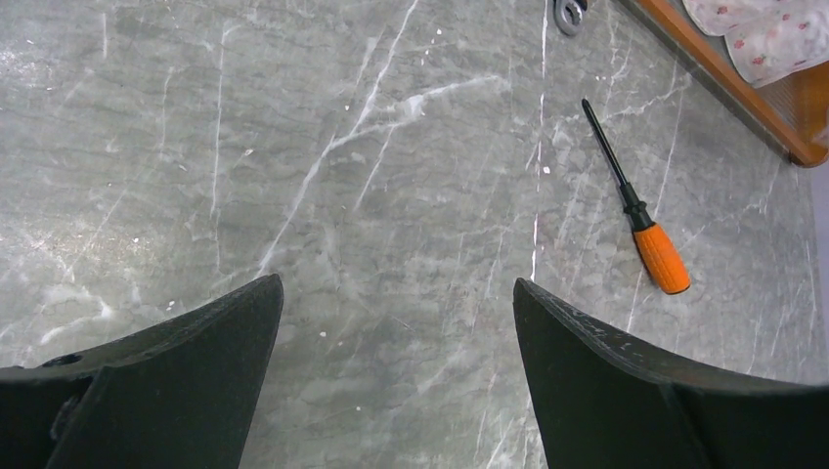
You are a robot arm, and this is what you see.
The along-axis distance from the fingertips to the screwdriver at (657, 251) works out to 5 inches.
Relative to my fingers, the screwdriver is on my right.
